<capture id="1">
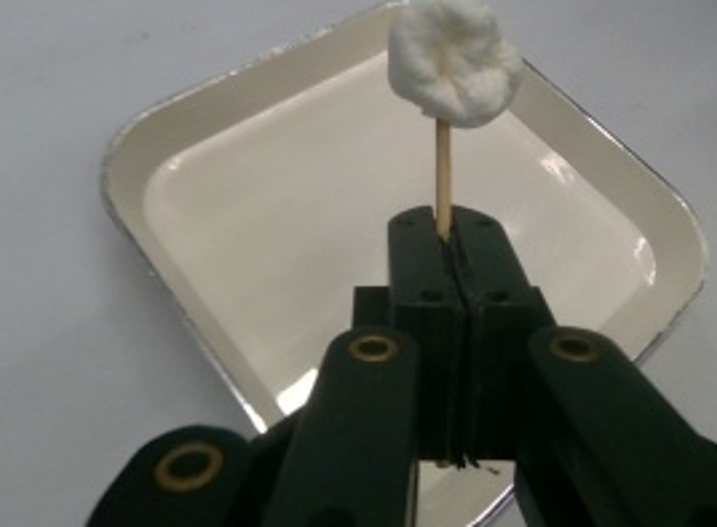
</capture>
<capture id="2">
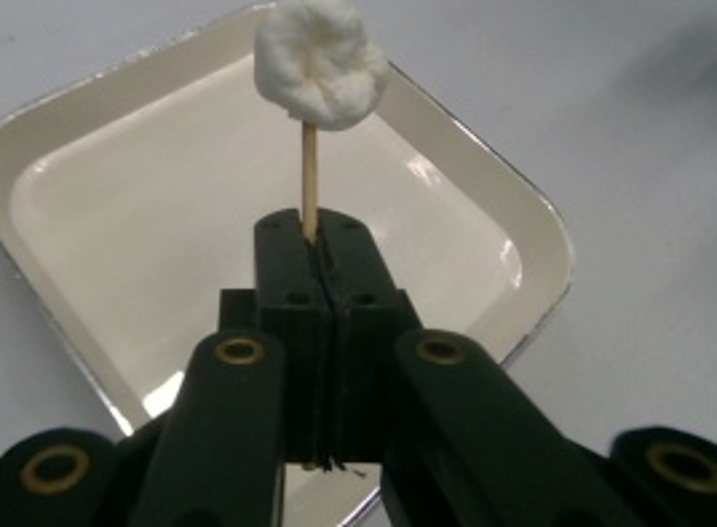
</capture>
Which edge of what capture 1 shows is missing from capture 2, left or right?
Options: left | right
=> left
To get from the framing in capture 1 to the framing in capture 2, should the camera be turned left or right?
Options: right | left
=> right
